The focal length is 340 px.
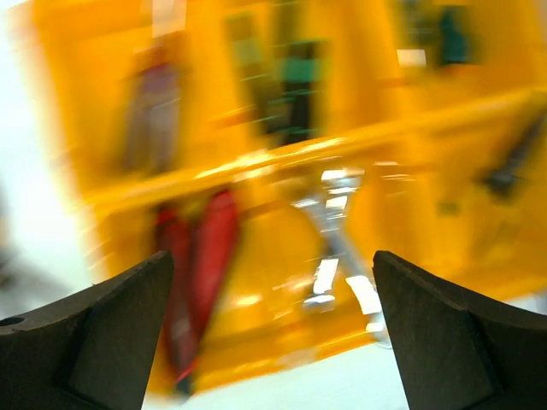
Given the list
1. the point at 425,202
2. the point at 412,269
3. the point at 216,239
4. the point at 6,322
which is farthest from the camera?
the point at 425,202

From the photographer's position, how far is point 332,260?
0.315 metres

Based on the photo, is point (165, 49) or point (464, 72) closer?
point (165, 49)

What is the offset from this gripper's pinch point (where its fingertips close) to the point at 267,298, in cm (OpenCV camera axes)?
(-0.7, 6.2, 16.6)

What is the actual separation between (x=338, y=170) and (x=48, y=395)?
0.269 metres

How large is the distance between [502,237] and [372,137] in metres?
0.190

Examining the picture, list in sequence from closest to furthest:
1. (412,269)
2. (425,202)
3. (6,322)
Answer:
(6,322) < (412,269) < (425,202)

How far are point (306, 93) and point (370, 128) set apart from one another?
0.272ft

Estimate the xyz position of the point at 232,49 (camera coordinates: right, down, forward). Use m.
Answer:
(-0.040, -0.140, 0.296)

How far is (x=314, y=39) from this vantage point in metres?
0.301

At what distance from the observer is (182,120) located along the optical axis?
29.2cm

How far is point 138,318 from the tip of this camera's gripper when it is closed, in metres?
0.060

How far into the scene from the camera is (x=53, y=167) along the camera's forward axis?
301 mm

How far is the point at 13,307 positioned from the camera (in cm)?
30.5

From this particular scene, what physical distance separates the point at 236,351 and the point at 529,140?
0.329 meters

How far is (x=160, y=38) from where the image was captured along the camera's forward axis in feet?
0.952

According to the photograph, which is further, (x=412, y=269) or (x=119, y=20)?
(x=119, y=20)

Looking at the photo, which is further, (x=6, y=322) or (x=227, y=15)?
(x=227, y=15)

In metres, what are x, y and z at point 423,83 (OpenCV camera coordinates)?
(0.135, -0.115, 0.309)

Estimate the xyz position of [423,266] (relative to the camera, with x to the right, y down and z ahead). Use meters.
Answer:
(0.137, 0.055, 0.315)

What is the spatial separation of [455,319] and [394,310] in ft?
0.142

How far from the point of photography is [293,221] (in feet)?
1.021

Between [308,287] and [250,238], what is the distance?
0.231ft

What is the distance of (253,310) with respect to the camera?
31.4 centimetres

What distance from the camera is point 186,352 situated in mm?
260

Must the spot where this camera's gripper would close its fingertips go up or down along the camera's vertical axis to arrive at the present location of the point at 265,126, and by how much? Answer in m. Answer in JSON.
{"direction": "up", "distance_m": 0.095}

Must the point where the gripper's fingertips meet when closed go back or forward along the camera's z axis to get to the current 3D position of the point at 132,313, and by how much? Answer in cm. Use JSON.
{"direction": "back", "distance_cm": 4.3}
